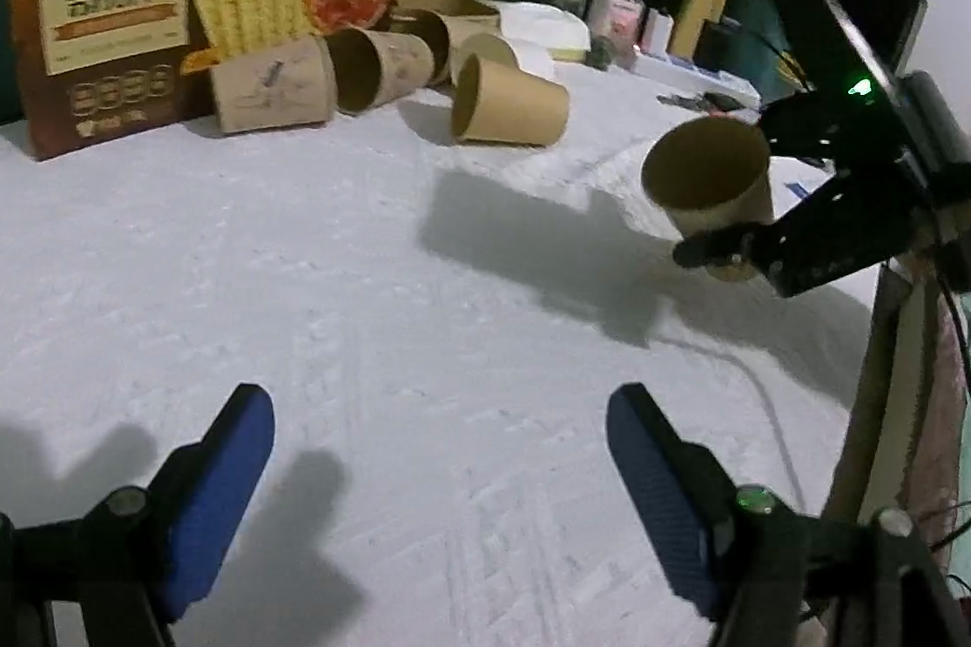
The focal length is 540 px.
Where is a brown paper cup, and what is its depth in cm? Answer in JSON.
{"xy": [499, 101], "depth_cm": 38.0}
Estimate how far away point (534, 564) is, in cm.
16.9
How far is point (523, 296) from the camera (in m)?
0.29
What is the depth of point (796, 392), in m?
0.25
